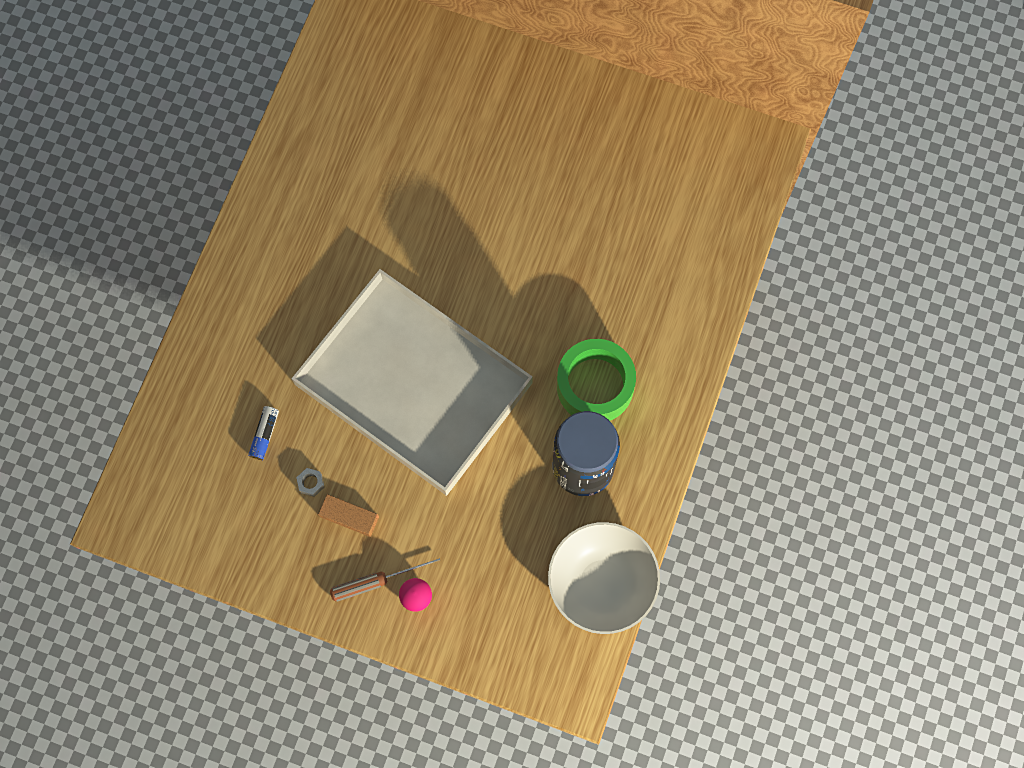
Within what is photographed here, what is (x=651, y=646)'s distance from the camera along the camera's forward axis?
99.57 inches

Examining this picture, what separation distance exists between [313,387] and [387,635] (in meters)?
0.35

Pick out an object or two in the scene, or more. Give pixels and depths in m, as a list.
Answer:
- battery [263, 433]: 1.987 m
- bowl [604, 578]: 1.947 m

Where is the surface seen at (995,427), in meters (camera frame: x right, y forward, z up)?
(0.849, 2.624, -0.076)

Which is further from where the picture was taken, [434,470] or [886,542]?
[886,542]

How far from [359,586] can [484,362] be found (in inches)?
13.61

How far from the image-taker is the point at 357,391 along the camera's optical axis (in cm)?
201.9

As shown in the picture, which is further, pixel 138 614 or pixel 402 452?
pixel 138 614

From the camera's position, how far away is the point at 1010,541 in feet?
8.43

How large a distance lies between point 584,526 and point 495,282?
1.217 ft

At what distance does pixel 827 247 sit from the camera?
271.7cm

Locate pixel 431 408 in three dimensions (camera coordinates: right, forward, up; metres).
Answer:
(-0.108, 2.012, -0.033)

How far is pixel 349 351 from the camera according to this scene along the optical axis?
6.675ft

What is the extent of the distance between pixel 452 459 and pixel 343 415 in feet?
0.51

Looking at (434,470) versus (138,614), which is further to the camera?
(138,614)

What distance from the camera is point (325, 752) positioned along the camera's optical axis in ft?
8.17

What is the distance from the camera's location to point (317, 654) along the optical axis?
2532 mm

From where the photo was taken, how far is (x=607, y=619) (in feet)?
6.31
